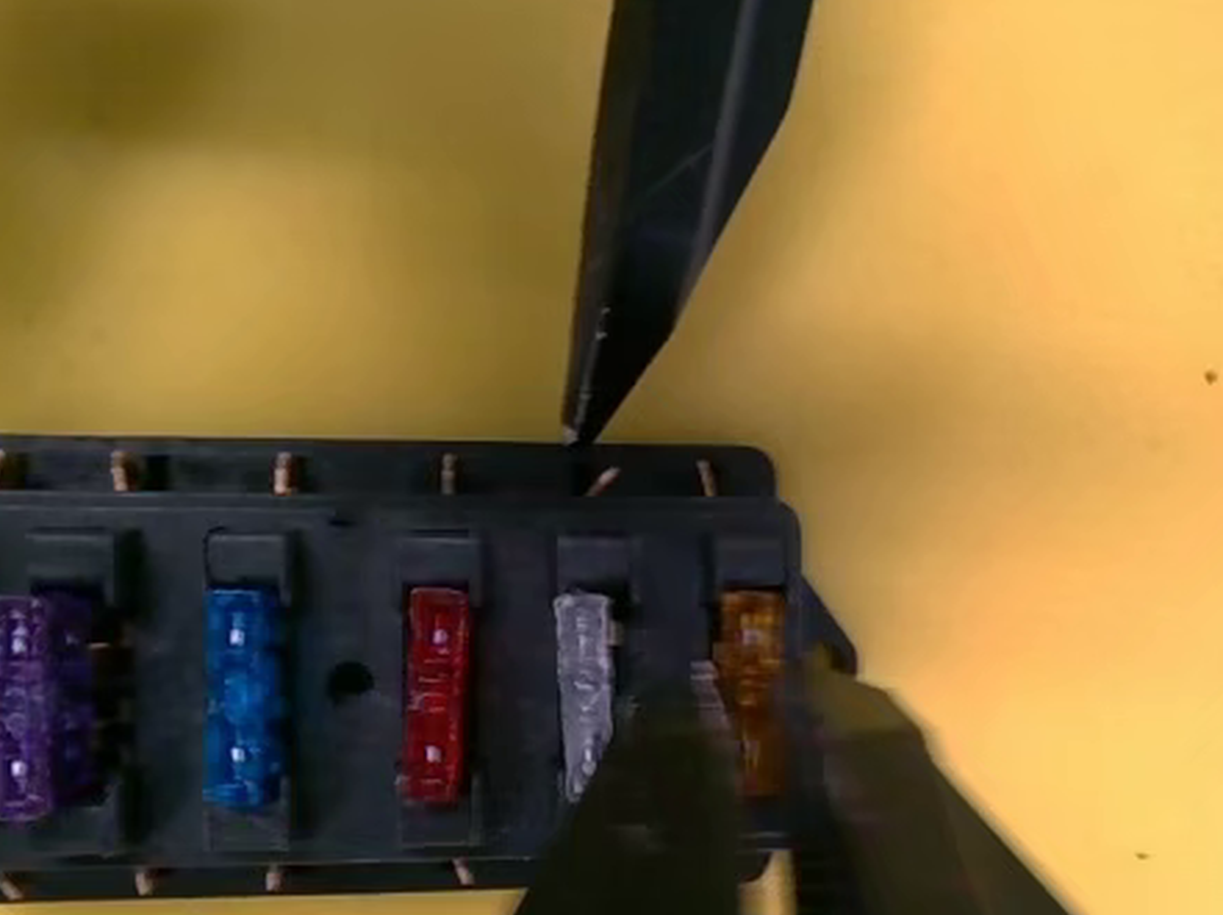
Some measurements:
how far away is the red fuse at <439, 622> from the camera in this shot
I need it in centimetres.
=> 10.8cm
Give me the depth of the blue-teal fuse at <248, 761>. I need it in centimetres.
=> 10.4cm
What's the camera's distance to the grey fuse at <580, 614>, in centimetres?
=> 11.0cm
